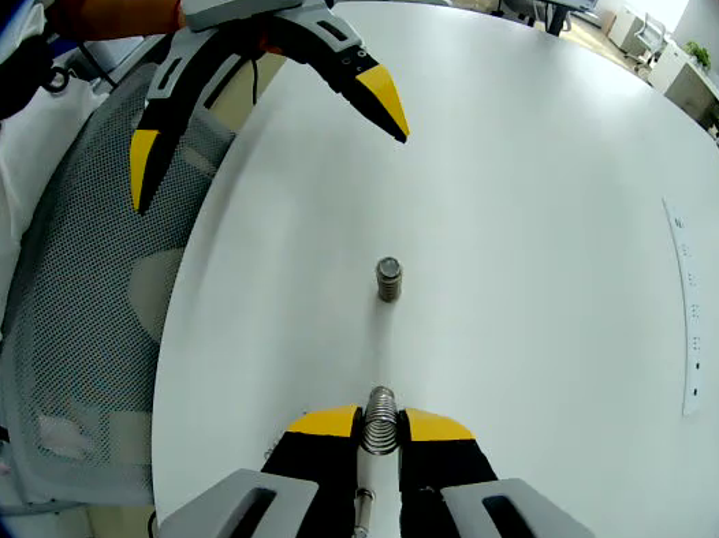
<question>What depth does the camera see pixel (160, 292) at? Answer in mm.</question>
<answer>251</answer>
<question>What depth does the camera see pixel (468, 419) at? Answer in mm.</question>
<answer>181</answer>
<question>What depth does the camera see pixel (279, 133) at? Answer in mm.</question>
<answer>284</answer>
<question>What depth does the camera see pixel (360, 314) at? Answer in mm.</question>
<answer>214</answer>
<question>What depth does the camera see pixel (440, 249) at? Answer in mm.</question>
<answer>226</answer>
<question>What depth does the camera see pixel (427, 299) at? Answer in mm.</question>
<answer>214</answer>
